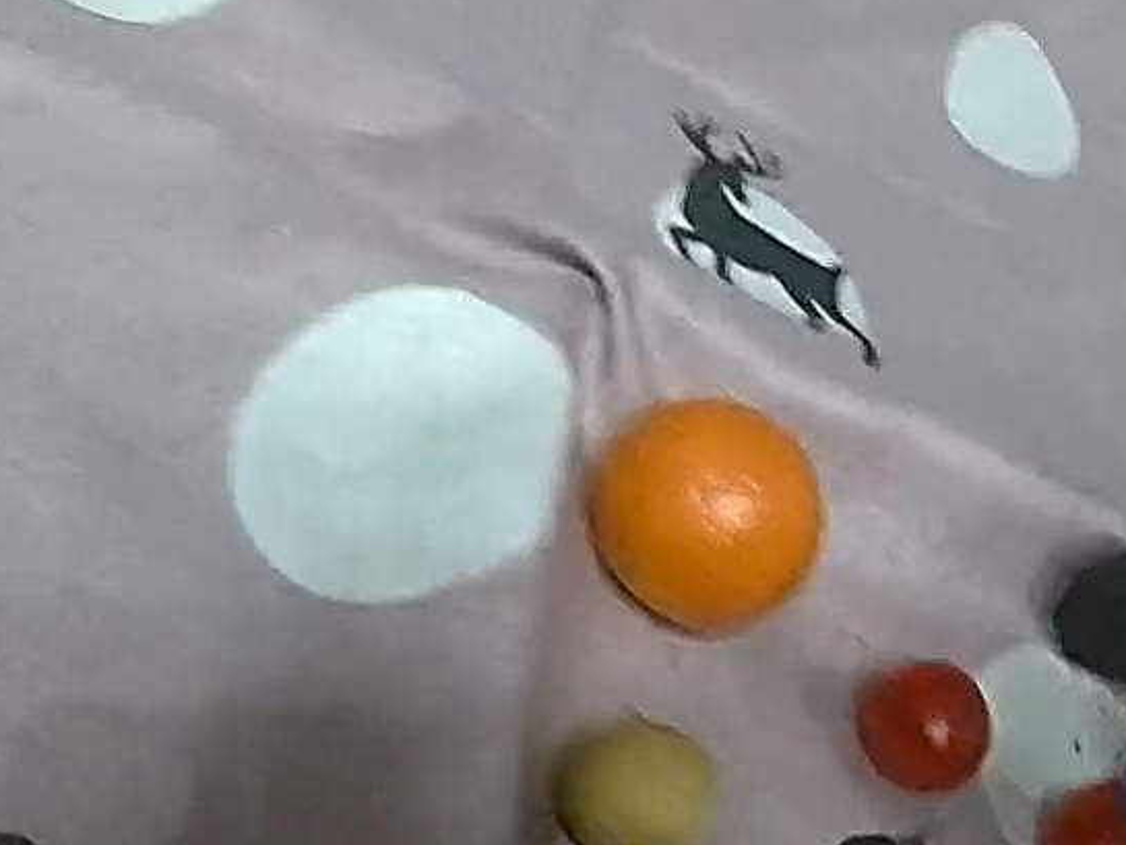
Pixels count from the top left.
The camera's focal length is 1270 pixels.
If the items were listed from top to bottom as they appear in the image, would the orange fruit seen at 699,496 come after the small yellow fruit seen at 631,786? no
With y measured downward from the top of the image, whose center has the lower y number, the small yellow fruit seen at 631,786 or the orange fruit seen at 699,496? the orange fruit
